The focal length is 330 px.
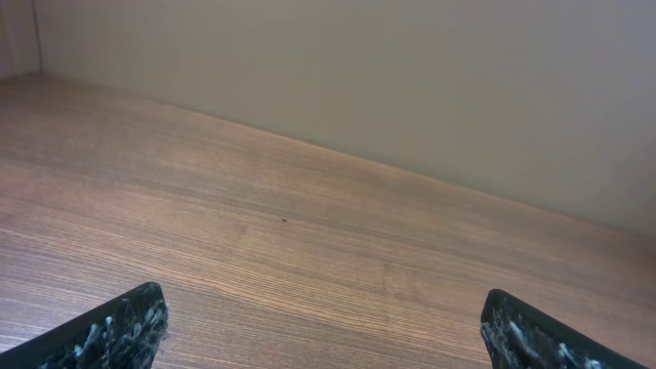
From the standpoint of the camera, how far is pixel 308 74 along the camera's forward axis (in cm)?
57.7

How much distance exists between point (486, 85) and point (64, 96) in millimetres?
696

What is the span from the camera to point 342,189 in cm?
51.2

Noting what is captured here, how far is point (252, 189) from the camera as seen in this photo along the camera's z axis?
1.470ft

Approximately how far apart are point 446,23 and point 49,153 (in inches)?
22.87

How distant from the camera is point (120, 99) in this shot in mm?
572

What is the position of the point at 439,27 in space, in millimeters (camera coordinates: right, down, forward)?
(176, -252, 526)

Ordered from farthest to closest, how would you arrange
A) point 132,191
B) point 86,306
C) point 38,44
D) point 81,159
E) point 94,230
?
point 38,44
point 81,159
point 132,191
point 94,230
point 86,306

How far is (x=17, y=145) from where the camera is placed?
15.55 inches

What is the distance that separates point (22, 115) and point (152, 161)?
19.7cm

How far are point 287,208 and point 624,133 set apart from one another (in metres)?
0.61

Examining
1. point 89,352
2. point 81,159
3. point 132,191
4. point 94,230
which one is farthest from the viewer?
point 81,159

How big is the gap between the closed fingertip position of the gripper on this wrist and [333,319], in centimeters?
22.5

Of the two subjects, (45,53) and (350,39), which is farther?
(45,53)

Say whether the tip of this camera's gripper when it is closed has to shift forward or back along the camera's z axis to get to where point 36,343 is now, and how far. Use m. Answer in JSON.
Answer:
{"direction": "back", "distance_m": 0.036}

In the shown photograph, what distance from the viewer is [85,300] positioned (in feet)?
0.83

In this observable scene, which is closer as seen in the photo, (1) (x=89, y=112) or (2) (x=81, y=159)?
(2) (x=81, y=159)

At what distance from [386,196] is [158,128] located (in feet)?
1.24

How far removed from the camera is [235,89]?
599mm

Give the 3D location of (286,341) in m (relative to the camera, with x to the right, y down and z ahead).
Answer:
(-0.034, 0.127, 0.270)

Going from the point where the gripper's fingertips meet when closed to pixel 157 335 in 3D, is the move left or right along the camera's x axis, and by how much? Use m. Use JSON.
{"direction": "left", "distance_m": 0.047}

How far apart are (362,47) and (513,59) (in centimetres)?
24.8

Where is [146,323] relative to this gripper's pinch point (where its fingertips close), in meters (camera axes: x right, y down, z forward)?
(-0.046, 0.002, -0.010)

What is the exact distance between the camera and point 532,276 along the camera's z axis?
44.5 centimetres

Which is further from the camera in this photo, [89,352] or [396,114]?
[396,114]

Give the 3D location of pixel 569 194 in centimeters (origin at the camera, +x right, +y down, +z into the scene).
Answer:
(47.5, 1.7, 65.0)

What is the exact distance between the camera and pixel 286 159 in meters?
0.55
